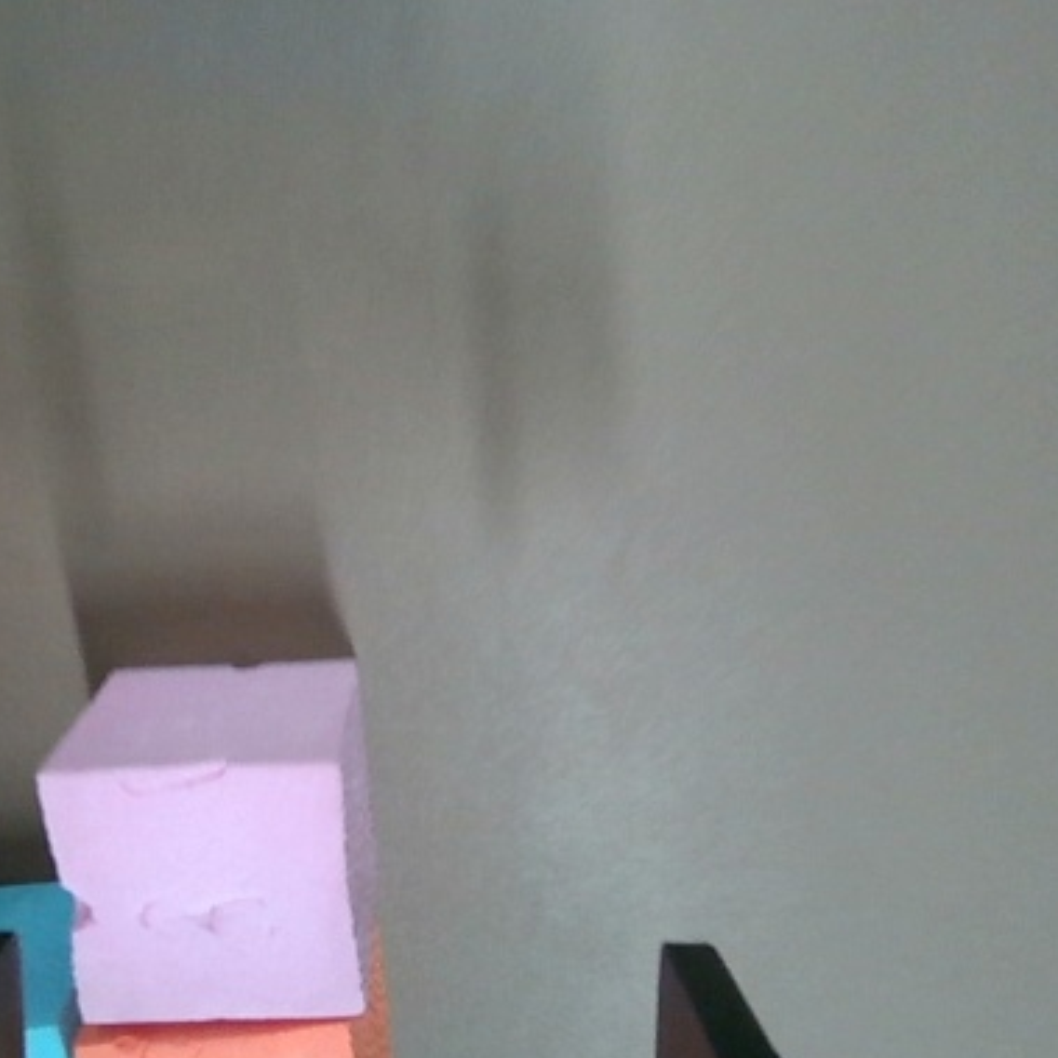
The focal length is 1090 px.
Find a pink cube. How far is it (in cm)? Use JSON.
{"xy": [207, 813], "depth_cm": 21.2}
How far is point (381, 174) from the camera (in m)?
0.235
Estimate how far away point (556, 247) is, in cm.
23.8
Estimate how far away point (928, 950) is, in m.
0.286
